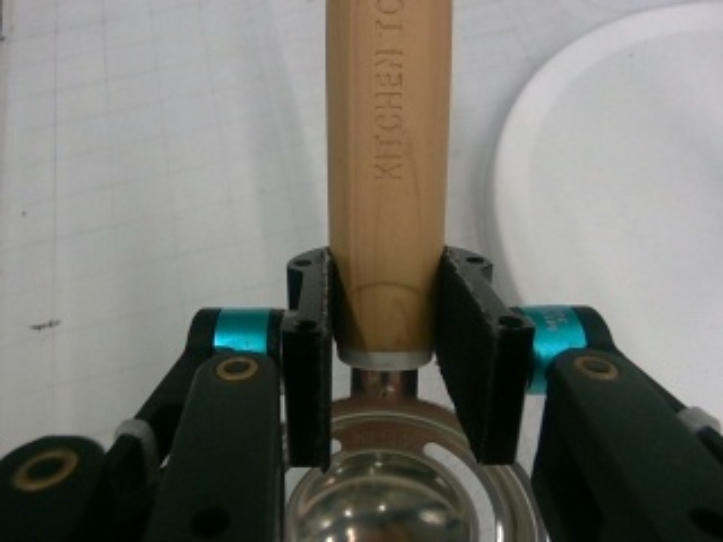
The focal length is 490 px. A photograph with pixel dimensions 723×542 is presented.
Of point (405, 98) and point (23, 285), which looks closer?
point (405, 98)

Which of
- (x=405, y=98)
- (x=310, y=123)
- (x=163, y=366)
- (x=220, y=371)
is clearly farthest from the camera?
(x=310, y=123)

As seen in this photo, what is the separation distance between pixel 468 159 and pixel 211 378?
0.16 metres

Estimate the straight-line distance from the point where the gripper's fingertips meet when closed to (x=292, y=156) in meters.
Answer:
0.12

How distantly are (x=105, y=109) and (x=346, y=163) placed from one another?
0.17 meters

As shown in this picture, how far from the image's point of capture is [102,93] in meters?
0.22

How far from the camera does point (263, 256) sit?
19.1 cm

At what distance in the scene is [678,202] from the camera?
18.9 cm

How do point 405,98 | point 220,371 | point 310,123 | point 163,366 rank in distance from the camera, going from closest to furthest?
point 220,371
point 405,98
point 163,366
point 310,123

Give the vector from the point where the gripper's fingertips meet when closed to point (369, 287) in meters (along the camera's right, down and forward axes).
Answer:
(-0.001, -0.005, -0.014)

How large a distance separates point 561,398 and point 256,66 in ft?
0.68

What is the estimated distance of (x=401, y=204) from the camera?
0.10m

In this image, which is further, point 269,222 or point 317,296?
point 269,222

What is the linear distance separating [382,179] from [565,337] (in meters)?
0.04

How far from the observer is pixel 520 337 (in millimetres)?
76

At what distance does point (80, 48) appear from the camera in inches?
9.11

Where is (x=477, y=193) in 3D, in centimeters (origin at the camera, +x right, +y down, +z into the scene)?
(4.6, -3.1, 19.8)

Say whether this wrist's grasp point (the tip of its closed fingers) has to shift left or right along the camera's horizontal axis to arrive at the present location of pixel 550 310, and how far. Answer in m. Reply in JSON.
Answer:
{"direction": "right", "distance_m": 0.030}

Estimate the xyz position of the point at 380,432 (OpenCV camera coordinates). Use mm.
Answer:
(3, 30, 92)

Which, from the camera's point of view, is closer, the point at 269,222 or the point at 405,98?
the point at 405,98

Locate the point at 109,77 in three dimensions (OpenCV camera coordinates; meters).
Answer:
(-0.119, -0.092, 0.224)

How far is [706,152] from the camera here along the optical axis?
0.20 m

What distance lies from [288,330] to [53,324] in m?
0.15

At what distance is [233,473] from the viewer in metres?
0.05

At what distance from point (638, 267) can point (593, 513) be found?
140 mm

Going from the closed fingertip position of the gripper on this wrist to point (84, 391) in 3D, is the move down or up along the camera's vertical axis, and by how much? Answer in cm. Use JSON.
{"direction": "down", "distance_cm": 3.5}

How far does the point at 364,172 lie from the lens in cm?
9.6
